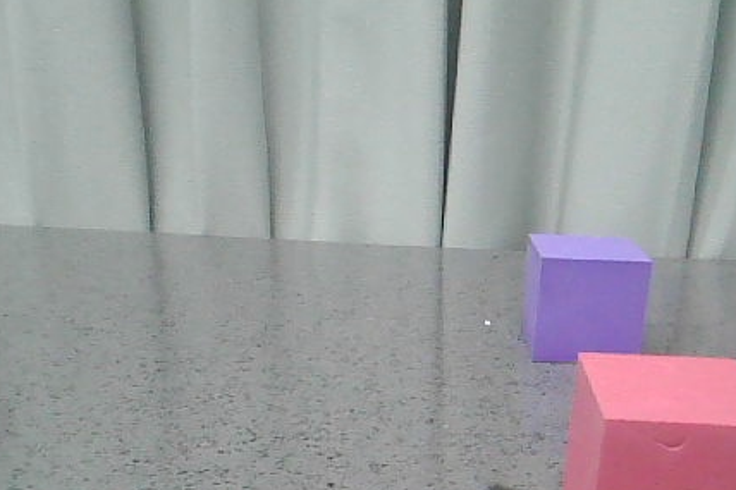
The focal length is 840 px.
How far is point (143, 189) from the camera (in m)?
0.70
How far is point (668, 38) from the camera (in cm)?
66.4
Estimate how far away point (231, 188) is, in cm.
69.6
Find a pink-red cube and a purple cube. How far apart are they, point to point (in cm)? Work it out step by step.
Pink-red cube: at (680, 444), depth: about 25.8 cm
Purple cube: at (585, 281), depth: about 45.4 cm
Gap across the image: about 6.9 cm
Depth gap = 45.4 - 25.8 = 19.6 cm
Distance = sqrt(gap across the image^2 + depth gap^2) = sqrt(6.9^2 + 19.6^2) = 20.8 cm
